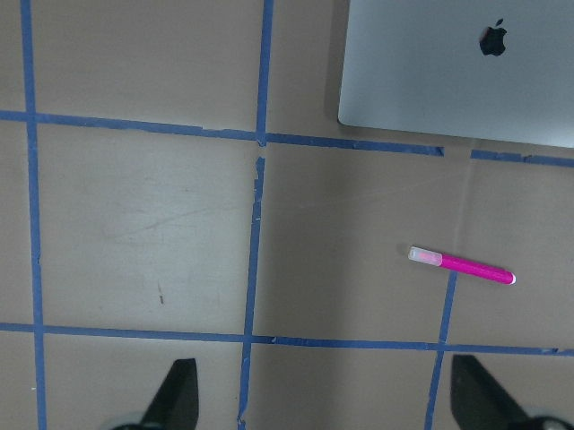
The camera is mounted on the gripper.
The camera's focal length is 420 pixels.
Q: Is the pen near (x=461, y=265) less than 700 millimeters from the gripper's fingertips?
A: yes
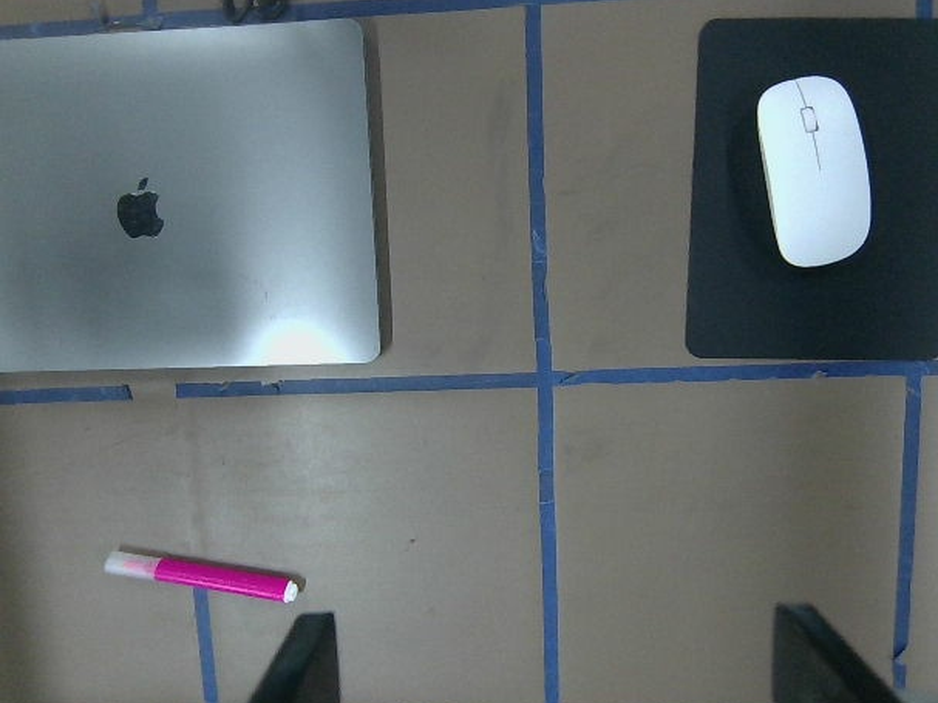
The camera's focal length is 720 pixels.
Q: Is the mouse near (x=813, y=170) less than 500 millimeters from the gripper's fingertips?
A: yes
